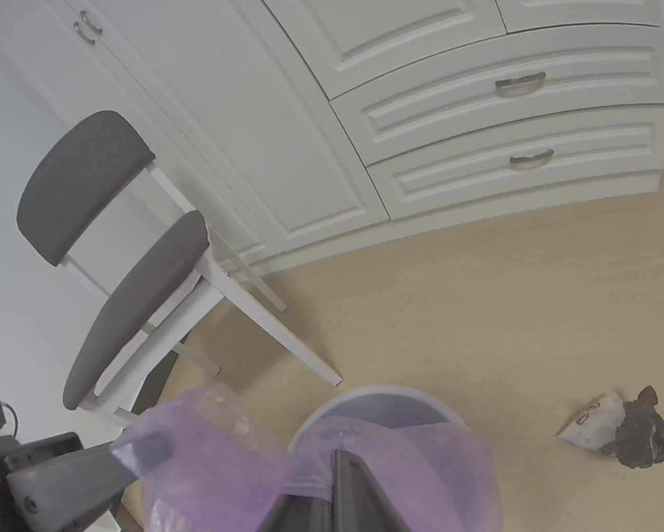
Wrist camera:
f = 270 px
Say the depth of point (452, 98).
50.7 cm from the camera.
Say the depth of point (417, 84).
50.7 cm from the camera.
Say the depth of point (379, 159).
65.7 cm from the camera.
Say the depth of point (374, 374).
54.9 cm from the camera.
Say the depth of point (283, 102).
59.7 cm from the camera.
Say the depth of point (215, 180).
79.8 cm from the camera.
